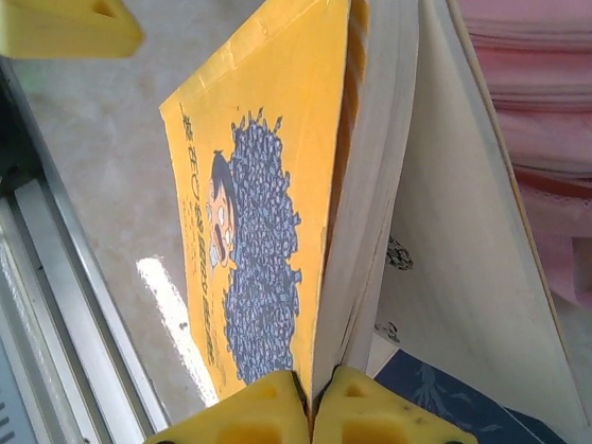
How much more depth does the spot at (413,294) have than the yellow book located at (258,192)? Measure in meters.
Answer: 0.020 metres
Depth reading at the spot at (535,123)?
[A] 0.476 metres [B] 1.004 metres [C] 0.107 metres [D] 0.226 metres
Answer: D
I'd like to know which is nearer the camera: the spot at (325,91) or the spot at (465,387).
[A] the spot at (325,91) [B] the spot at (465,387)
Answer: A
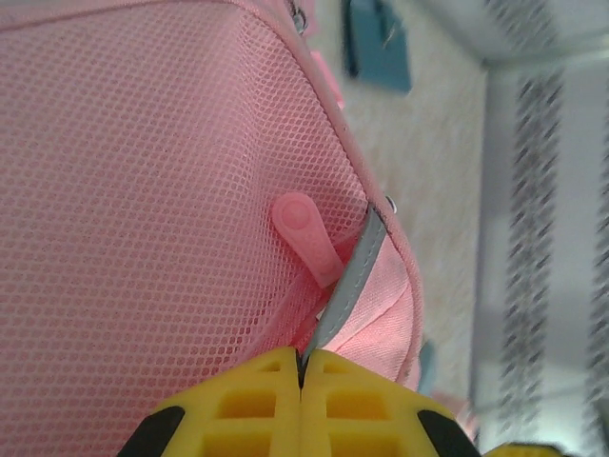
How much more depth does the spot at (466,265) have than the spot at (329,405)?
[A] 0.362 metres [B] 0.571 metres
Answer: B
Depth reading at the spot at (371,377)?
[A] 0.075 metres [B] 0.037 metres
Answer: A
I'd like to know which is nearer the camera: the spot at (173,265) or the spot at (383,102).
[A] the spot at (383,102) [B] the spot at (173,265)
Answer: B
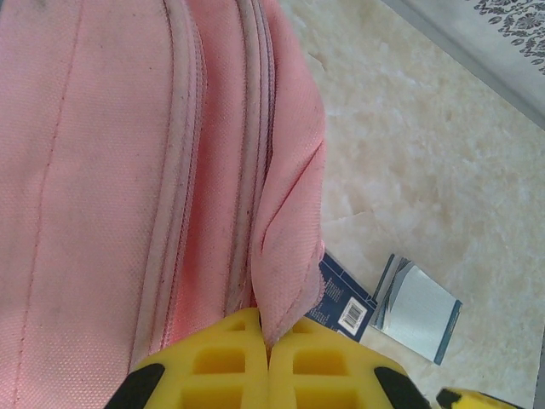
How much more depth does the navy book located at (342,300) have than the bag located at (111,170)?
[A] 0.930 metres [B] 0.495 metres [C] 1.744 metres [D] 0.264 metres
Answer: D
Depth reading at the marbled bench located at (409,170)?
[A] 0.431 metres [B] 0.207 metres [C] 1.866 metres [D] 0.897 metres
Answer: A
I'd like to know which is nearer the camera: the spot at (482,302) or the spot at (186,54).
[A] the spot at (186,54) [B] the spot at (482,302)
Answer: A
